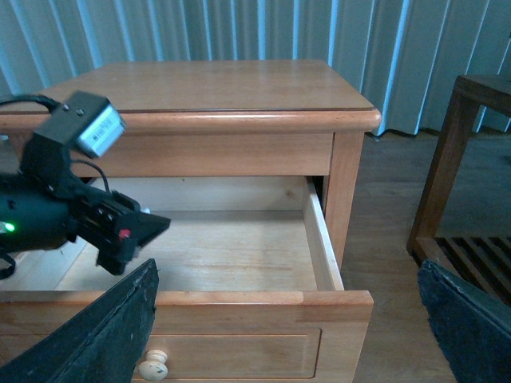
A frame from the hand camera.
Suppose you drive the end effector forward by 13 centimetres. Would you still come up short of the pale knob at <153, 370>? no
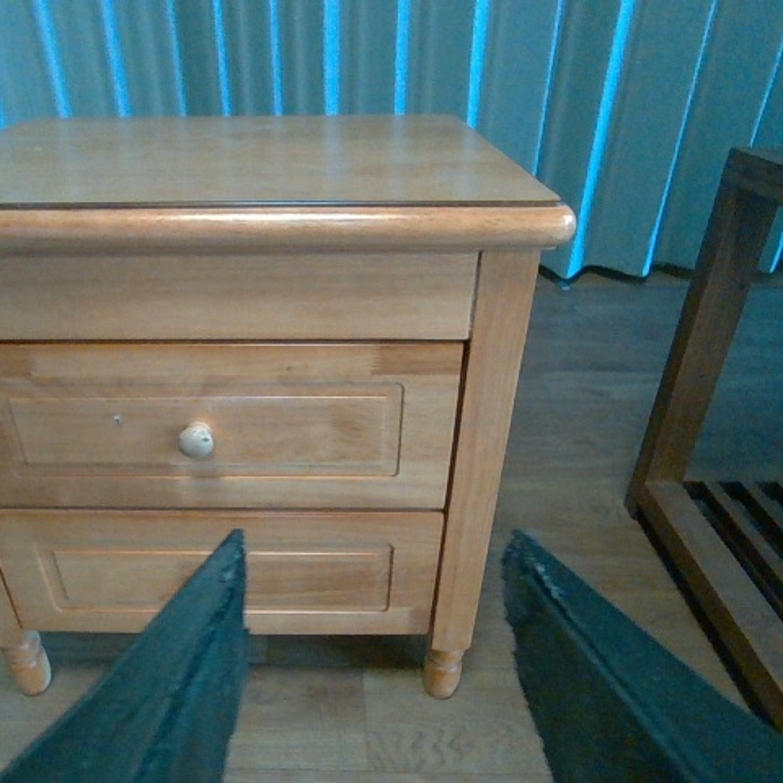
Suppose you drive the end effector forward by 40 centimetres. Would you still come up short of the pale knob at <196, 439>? no
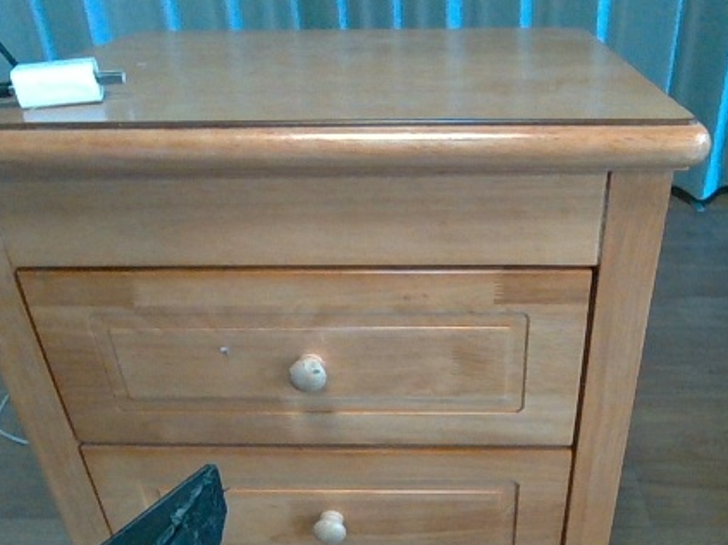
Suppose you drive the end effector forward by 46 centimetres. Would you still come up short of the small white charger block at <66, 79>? no
